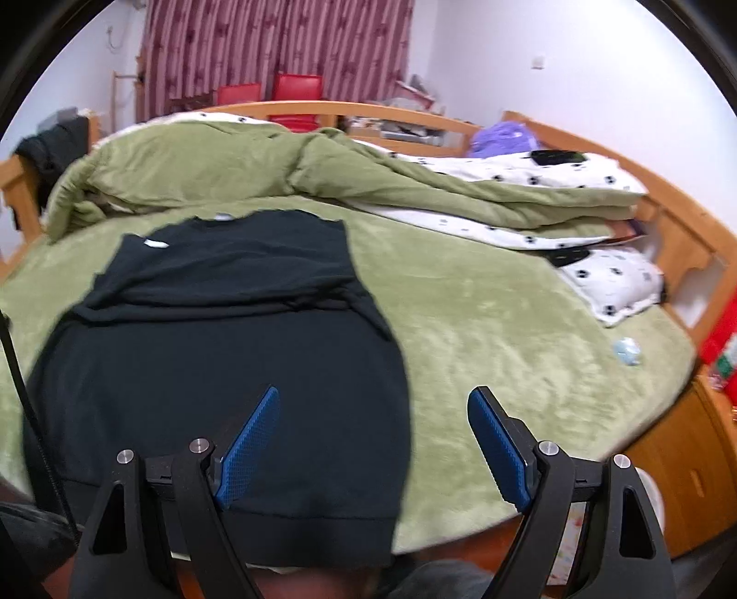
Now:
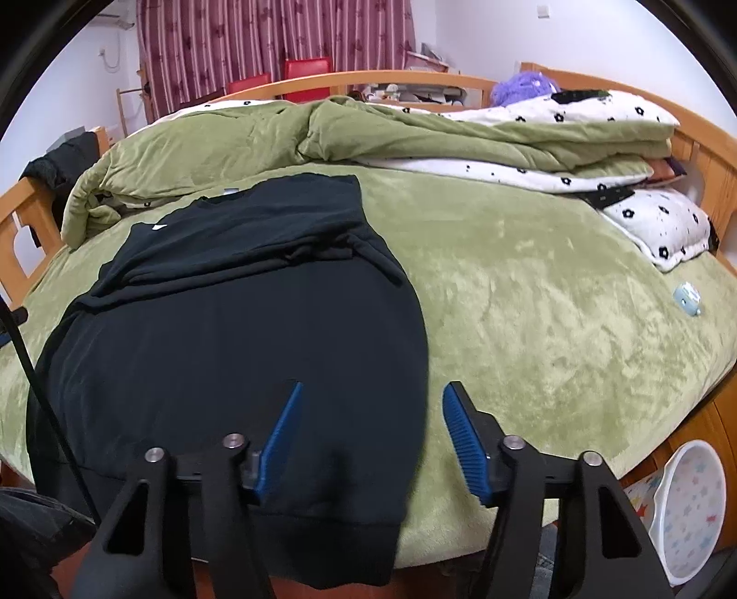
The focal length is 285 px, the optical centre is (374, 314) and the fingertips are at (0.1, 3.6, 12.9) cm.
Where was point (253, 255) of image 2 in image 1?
[257, 297]
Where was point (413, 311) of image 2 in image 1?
[397, 363]
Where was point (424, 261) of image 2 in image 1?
[405, 317]
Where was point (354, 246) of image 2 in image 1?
[349, 300]
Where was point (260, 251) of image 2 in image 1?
[264, 295]
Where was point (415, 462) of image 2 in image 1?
[404, 475]
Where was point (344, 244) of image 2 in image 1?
[340, 297]
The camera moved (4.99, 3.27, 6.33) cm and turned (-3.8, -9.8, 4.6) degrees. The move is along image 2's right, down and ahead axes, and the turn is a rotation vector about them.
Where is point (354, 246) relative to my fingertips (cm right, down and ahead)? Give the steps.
Same point in image 1: (349, 300)
Lens distortion: small
Corrected for the turn = (349, 300) rotated by (3.8, 9.8, -4.6) degrees = (396, 281)
Disparity in x = 396 − 354 = 42 px
Pixels from centre = 396 − 374 = 22 px
Depth = (focal length × move right − pixels from centre × move ahead) ÷ disparity = (285 × 4.99 − 22 × 6.33) ÷ 42 = (1422.15 − 139.26) ÷ 42 = 1282.89 ÷ 42 = 30.5 cm
Right of the camera = (x − centre x) × depth ÷ focal length = (354 − 374) × 30.5 ÷ 285 = -2.1 cm
Down from the camera = (y − centre y) × depth ÷ focal length = (246 − 314) × 30.5 ÷ 285 = -7.3 cm
From the fingertips = (right, down, depth) − fingertips = (-2.1, -7.3, 30.5) − (0.1, 3.6, 12.9) = (-2.2, -10.9, 17.6) cm
Between the fingers? no
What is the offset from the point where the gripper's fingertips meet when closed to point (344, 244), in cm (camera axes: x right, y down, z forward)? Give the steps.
Same point in image 1: (340, 297)
Lens distortion: small
Corrected for the turn = (340, 297) rotated by (3.8, 9.8, -4.6) degrees = (387, 279)
Disparity in x = 387 − 344 = 43 px
Pixels from centre = 387 − 374 = 13 px
Depth = (focal length × move right − pixels from centre × move ahead) ÷ disparity = (285 × 4.99 − 13 × 6.33) ÷ 43 = (1422.15 − 82.29) ÷ 43 = 1339.86 ÷ 43 = 31.2 cm
Right of the camera = (x − centre x) × depth ÷ focal length = (344 − 374) × 31.2 ÷ 285 = -3.3 cm
Down from the camera = (y − centre y) × depth ÷ focal length = (244 − 314) × 31.2 ÷ 285 = -7.7 cm
From the fingertips = (right, down, depth) − fingertips = (-3.3, -7.7, 31.2) − (0.1, 3.6, 12.9) = (-3.4, -11.3, 18.3) cm
Between the fingers? no
